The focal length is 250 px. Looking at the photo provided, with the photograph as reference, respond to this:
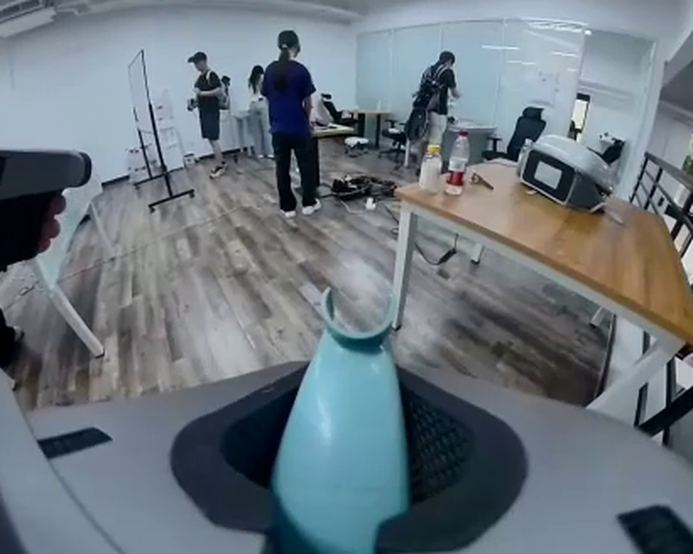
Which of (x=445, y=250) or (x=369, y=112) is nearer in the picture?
(x=445, y=250)

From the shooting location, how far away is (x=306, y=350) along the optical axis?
4.201ft

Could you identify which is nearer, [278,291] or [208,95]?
[278,291]

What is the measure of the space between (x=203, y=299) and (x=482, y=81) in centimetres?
450.7

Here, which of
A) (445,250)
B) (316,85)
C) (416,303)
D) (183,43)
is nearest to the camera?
(416,303)

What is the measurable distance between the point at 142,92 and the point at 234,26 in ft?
8.624

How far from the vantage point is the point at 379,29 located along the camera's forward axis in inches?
144.51

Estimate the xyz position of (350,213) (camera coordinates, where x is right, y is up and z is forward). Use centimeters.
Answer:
(3.9, 61.4, 243.2)

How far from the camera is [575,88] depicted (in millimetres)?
2028

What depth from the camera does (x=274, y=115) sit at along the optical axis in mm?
1777

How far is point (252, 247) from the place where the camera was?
1983mm

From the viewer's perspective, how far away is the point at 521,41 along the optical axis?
2.183 metres

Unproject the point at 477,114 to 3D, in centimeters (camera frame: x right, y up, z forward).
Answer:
(206.2, 250.9, 321.4)

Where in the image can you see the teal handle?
(338,443)

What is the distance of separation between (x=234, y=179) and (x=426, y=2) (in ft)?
14.560

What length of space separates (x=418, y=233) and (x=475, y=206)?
1364 mm

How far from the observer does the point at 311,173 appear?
85.57 inches

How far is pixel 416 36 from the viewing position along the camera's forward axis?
3255 mm
